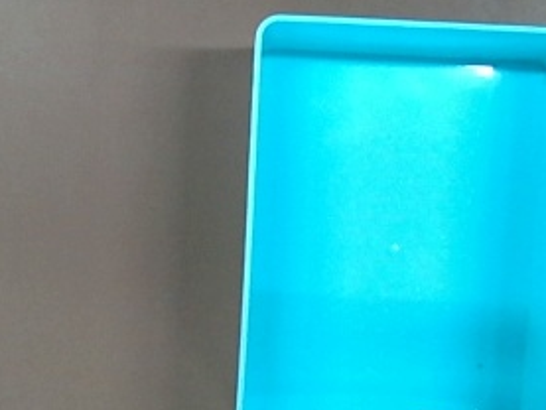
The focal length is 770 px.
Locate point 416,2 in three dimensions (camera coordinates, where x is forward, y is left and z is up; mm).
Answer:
(584, -107, 153)

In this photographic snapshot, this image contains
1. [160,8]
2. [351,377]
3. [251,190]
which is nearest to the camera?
[251,190]

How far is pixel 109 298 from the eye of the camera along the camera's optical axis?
1.923ft

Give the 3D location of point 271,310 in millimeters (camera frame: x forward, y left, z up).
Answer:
(598, 3, -81)

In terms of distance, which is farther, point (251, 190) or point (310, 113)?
point (310, 113)

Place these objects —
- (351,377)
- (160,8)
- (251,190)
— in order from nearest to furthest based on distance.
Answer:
(251,190) → (160,8) → (351,377)

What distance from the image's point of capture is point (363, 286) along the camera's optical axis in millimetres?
603

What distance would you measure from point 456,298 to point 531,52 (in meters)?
0.193

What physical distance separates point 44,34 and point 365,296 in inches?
12.51

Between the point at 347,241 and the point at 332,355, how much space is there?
0.297ft

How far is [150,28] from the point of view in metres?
0.567

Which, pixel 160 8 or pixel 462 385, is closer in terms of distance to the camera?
pixel 160 8

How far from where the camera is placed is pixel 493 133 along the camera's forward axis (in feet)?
1.969

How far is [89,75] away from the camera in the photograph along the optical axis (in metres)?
0.566

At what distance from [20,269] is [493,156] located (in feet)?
1.226

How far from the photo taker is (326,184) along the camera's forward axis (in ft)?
1.942

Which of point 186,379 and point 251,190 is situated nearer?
point 251,190

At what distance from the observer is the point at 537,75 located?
59.7cm

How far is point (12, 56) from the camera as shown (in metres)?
0.559

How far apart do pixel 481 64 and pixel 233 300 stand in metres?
0.261

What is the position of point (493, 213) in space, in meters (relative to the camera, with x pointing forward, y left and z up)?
(0.606, -0.167, -0.006)

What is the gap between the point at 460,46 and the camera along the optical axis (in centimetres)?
54.8

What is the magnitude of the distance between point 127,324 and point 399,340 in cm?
21.2
